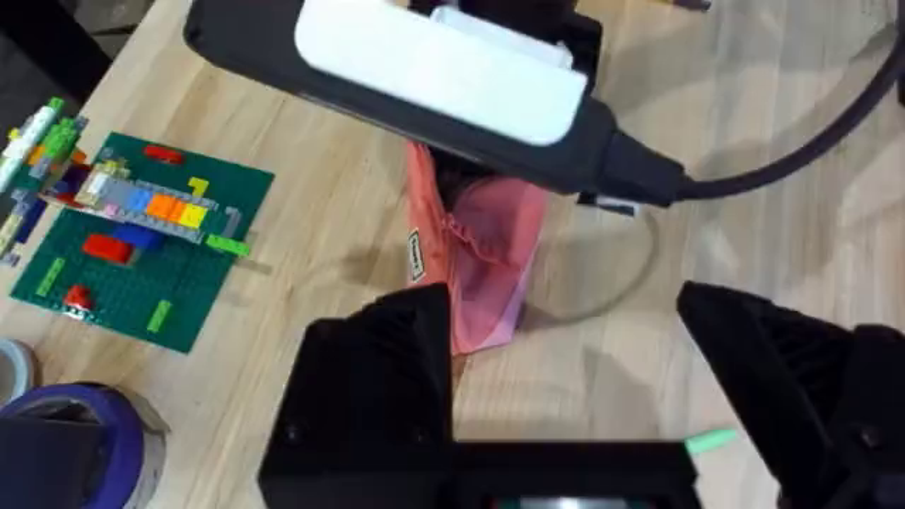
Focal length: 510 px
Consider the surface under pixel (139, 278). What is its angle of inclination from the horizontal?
3 deg
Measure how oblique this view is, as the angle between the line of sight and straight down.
22 deg
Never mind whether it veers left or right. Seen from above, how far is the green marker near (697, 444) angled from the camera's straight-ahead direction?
77 deg
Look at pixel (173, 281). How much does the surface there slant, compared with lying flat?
3 deg
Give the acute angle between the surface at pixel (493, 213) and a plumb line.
82 deg
